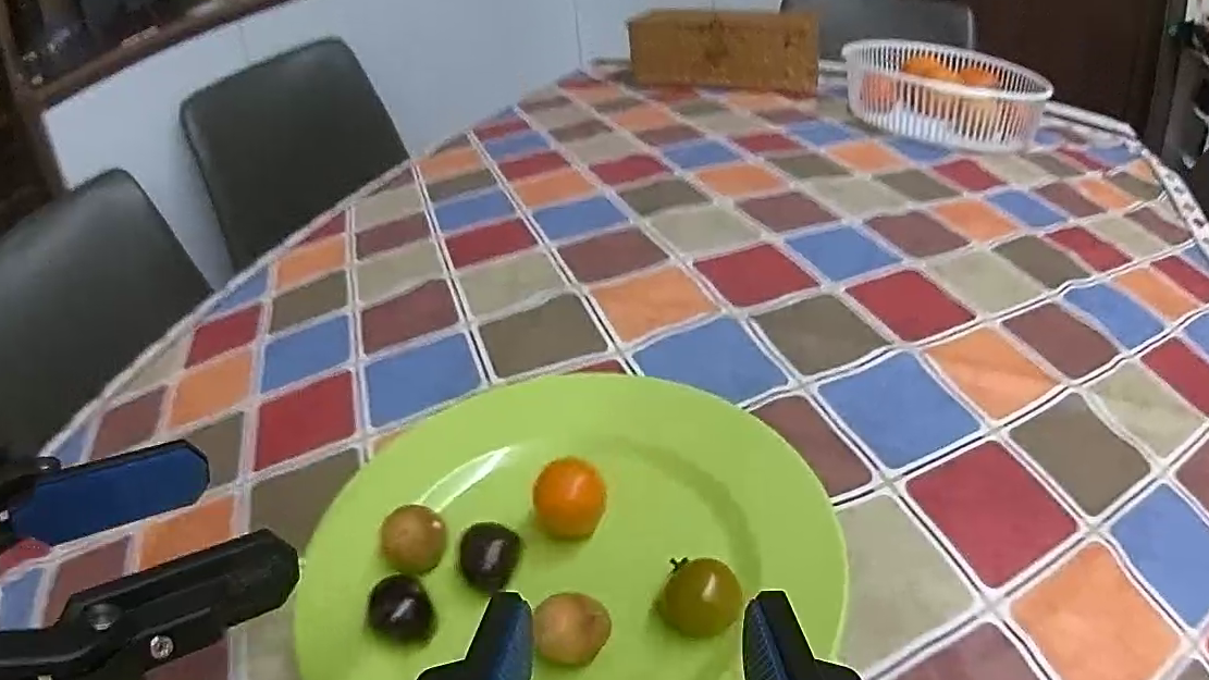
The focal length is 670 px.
<question>If I'm setting the wicker box at (673,45) down, will it need more room than the small orange at (570,492)? Format: JSON</question>
<answer>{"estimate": "yes"}</answer>
<question>With the small orange at (570,492) in the right hand and the wicker box at (673,45) in the left, each pinched across its width, which hand has the larger gap between its fingers, right arm or left arm? Format: JSON</question>
<answer>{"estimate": "left arm"}</answer>
